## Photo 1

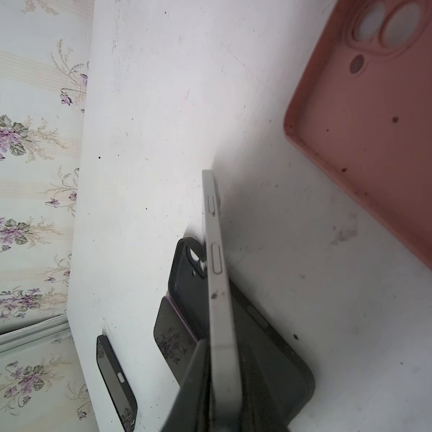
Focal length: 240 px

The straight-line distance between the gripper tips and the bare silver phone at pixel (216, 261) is 3.3 cm.
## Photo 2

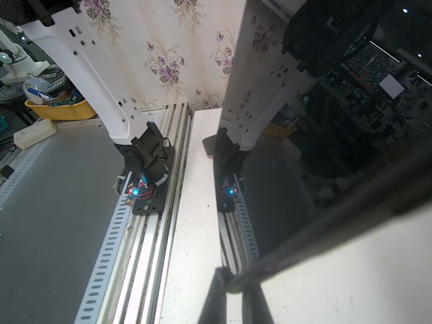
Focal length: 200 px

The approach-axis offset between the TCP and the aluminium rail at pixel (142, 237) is 26.1 cm.
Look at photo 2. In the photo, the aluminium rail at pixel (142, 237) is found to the left of the gripper.
